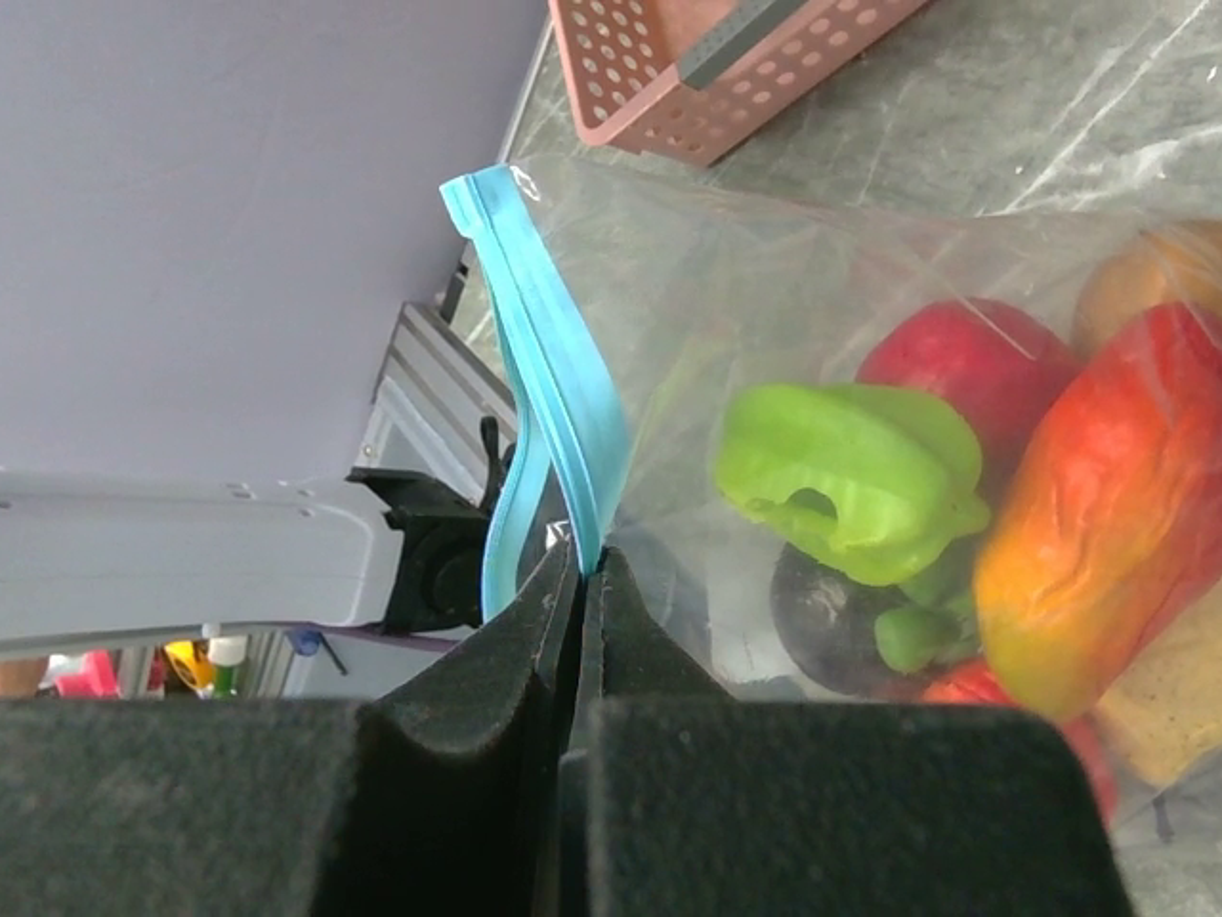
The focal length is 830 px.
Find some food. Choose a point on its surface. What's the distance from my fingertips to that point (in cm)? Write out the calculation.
Where the fingertips would meet: pixel (588, 559), depth ≈ 14.9 cm
Food: pixel (1131, 501), depth ≈ 19.8 cm
Ahead = object depth − fingertip depth = 19.8 − 14.9 = 4.9 cm
Right of the fingertips ≈ 12.9 cm
Down from the fingertips ≈ -0.7 cm
Straight-line distance = √(ahead² + right² + down²) = √(4.9² + 12.9² + (-0.7)²) = 13.8 cm
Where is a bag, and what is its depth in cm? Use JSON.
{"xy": [928, 430], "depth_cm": 22.6}
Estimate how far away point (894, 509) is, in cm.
21.8
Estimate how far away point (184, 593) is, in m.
0.333
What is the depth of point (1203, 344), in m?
0.207
